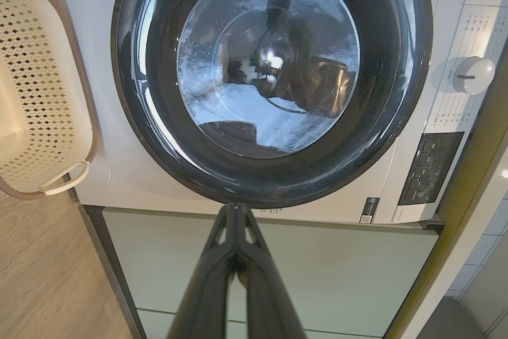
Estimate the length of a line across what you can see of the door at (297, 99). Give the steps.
Actual span ≈ 47.4 cm
Edge pixels: (120, 99), (417, 99)
Span in the image = 417 - 120 = 297 px
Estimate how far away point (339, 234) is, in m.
0.56
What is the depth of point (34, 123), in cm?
50.2
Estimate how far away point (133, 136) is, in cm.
52.4
